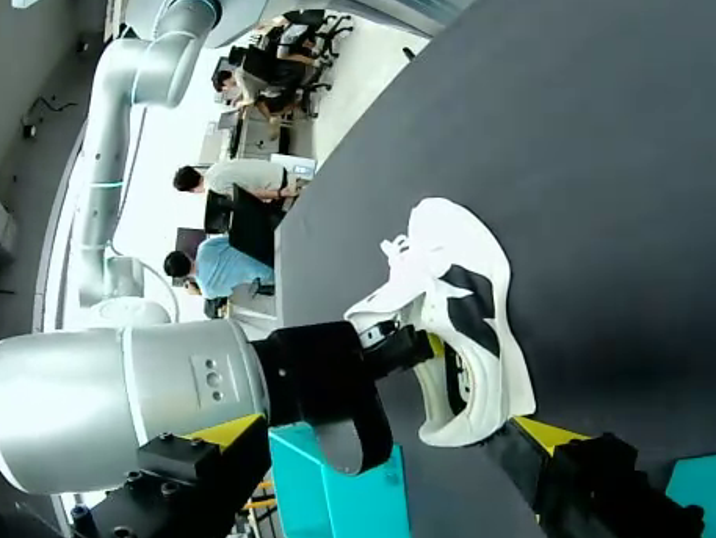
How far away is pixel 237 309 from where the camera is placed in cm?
262.8

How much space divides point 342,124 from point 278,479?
2.718m

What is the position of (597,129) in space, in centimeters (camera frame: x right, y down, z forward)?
(23.3, -14.7, 24.6)

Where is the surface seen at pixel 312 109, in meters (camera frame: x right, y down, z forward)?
(-0.546, -1.835, 3.470)

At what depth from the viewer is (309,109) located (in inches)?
136.86

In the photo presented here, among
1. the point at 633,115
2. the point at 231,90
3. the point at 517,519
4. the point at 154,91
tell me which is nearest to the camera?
the point at 633,115

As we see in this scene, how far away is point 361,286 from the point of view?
24.51 inches

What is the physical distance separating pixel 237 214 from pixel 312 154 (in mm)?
1820

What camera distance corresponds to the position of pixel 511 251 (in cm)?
33.9

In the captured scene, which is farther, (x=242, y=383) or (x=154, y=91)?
(x=154, y=91)

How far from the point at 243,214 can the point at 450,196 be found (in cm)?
159.3

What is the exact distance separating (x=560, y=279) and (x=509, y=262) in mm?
67

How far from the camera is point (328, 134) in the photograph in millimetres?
3006

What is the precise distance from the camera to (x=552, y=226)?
0.969 feet

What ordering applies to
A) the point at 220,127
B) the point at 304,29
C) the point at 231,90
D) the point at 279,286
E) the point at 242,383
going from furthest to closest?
the point at 220,127 → the point at 231,90 → the point at 304,29 → the point at 279,286 → the point at 242,383

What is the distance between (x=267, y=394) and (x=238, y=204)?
1767 millimetres

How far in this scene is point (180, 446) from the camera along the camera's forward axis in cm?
6.8

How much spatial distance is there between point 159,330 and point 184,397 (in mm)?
46

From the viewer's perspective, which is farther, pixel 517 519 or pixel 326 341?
pixel 517 519

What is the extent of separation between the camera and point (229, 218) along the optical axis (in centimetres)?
175.3

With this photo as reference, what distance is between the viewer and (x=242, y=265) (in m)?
2.196

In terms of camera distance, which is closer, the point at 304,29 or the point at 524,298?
the point at 524,298

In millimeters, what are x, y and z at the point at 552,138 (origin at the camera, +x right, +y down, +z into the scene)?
(205, -147, 295)
